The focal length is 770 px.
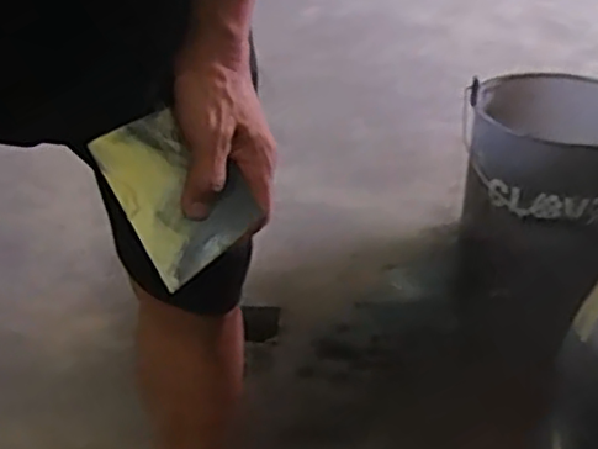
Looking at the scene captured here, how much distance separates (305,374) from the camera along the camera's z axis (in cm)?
115.9

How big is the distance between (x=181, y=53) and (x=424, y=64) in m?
2.037

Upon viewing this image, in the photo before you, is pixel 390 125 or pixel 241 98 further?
pixel 390 125

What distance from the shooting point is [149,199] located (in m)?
0.551

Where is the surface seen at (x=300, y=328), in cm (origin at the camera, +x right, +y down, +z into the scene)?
(0.1, 16.9, 125.9)

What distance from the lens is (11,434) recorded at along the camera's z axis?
1054 millimetres

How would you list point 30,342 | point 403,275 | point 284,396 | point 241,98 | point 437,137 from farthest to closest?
1. point 437,137
2. point 403,275
3. point 30,342
4. point 284,396
5. point 241,98

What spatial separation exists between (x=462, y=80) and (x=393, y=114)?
36.1 centimetres

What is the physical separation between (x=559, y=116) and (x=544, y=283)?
0.312 m

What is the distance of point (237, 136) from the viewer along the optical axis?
0.529m

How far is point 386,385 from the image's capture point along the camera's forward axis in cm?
115.1

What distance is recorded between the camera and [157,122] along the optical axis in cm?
55.7

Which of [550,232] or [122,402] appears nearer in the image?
[122,402]

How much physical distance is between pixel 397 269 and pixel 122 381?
0.547 metres

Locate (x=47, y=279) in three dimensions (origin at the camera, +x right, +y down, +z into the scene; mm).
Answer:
(-455, 100, 1368)

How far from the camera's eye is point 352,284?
140.0 cm

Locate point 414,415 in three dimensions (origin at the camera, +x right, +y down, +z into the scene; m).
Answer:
(0.161, 0.267, 1.105)

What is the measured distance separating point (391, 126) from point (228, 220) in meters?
1.573

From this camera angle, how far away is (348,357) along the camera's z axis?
1.202 m

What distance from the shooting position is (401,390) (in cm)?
114.6

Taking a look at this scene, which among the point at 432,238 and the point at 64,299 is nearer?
the point at 64,299

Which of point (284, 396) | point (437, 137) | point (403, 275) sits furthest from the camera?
point (437, 137)

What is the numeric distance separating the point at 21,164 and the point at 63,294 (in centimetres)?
42.1
